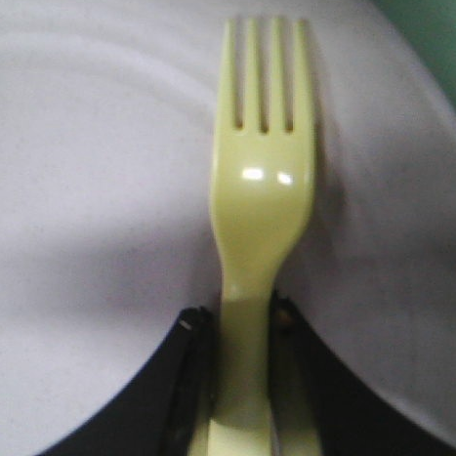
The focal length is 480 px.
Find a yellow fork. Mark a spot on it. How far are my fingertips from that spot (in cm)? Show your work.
Where the fingertips would meet: at (241, 342), depth ≈ 11.7 cm
Yellow fork: at (264, 160), depth ≈ 10.8 cm
Forward = object depth − fingertip depth = 10.8 − 11.7 = -0.9 cm
Right of the fingertips ≈ 0.5 cm
Down from the fingertips ≈ -4.3 cm
Total distance = √(forward² + right² + down²) = √((-0.9)² + 0.5² + (-4.3)²) = 4.4 cm
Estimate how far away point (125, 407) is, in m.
0.073
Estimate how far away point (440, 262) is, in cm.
10.2
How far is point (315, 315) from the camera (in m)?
0.118
